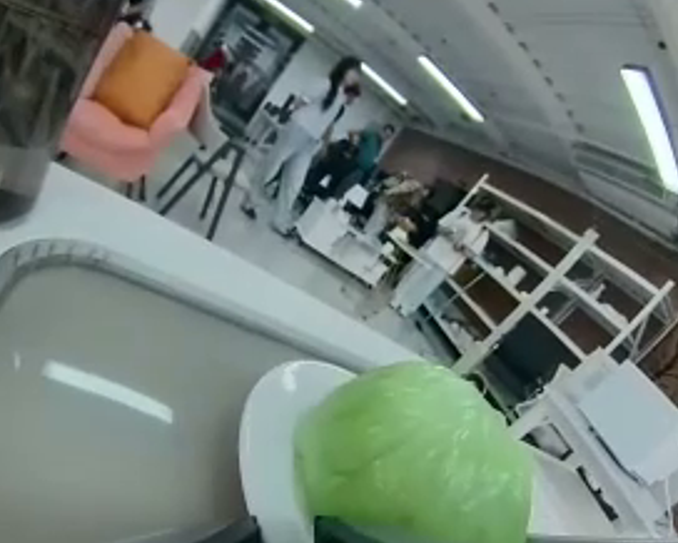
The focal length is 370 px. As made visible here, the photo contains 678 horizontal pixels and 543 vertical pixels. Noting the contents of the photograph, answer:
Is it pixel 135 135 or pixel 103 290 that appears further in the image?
pixel 135 135

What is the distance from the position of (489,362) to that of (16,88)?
3.855m

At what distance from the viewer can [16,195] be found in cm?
14.9

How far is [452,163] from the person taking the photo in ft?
19.366

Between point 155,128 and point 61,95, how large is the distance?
5.774 feet

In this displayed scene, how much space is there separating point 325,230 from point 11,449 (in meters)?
3.531

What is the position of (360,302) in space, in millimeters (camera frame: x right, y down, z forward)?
(191, 275, 3365)

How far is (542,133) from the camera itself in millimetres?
4266

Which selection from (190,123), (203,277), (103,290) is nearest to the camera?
(103,290)

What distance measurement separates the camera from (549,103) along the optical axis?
12.123 ft

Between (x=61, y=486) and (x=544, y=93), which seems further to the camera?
(x=544, y=93)

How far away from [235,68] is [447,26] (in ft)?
10.139

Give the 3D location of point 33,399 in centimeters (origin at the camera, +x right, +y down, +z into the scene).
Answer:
(-10.0, 4.0, 9.6)

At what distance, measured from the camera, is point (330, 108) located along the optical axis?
325.5 centimetres

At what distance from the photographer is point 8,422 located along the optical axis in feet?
0.273

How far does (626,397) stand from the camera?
3.593 ft

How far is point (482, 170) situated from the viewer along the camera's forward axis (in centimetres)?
562.5

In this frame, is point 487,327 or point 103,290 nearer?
point 103,290

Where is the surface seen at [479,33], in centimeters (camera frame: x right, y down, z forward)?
(151.5, -253.2, 369.0)

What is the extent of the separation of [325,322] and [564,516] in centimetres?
118.8

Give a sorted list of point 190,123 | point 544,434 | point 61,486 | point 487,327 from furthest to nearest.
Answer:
point 487,327, point 544,434, point 190,123, point 61,486

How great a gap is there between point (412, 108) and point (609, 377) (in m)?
5.401

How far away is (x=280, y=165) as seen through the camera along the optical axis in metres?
3.413
